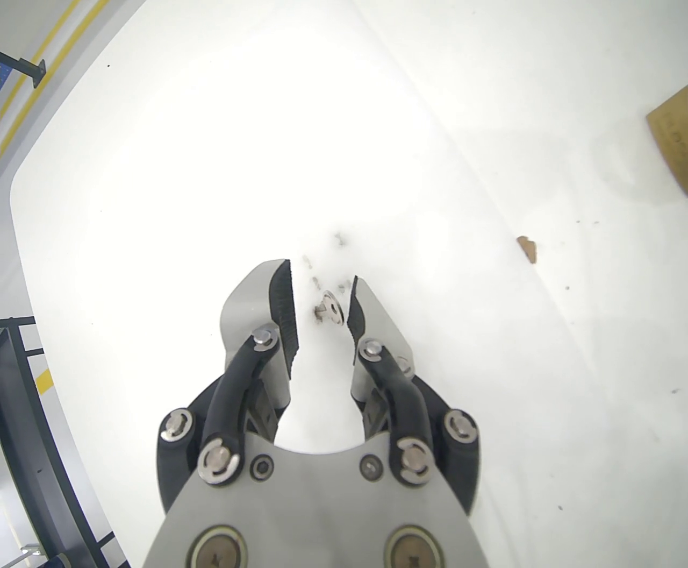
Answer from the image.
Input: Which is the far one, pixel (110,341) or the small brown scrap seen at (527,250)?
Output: pixel (110,341)
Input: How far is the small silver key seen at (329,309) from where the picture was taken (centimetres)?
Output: 15.8
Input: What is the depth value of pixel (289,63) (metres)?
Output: 0.163
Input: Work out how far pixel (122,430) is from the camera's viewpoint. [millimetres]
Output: 221
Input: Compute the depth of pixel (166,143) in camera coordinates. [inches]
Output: 7.8
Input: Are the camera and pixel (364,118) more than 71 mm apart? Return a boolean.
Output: True
